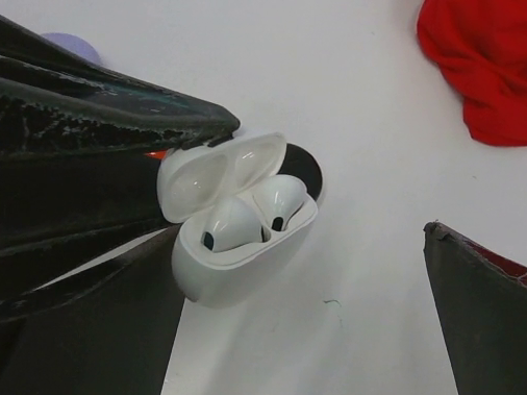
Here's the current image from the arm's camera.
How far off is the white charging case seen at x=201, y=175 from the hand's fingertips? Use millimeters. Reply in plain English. Right now, the white charging case seen at x=201, y=175 is 55 millimeters from the gripper tips.
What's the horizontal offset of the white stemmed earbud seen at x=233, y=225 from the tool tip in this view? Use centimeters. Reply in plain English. With respect to the gripper tips, the lateral displacement of the white stemmed earbud seen at x=233, y=225 is 1.9 centimeters to the left.
